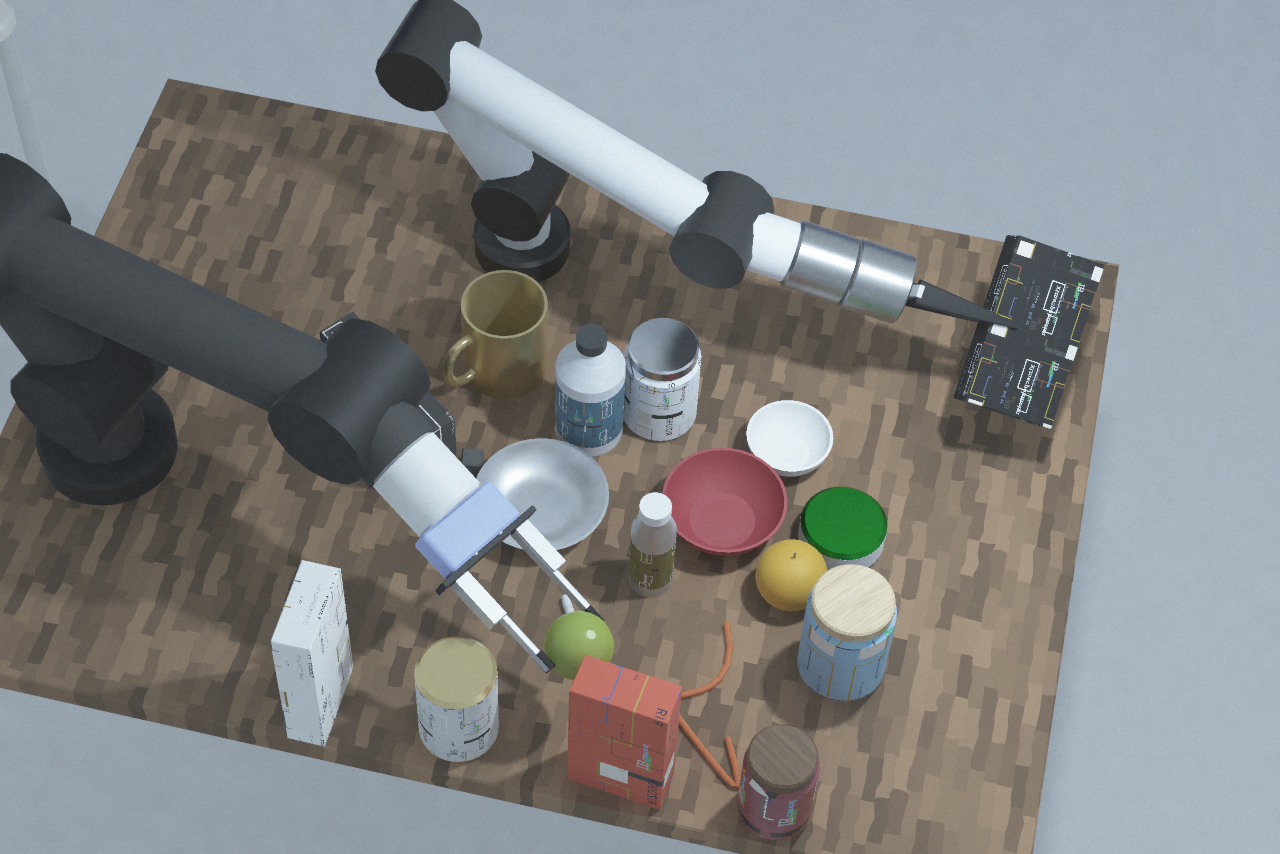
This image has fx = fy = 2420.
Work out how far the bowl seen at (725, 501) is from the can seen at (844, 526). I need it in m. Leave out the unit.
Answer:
0.13
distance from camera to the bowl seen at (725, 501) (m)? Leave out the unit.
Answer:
2.40
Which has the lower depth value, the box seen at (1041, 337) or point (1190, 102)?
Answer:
box seen at (1041, 337)
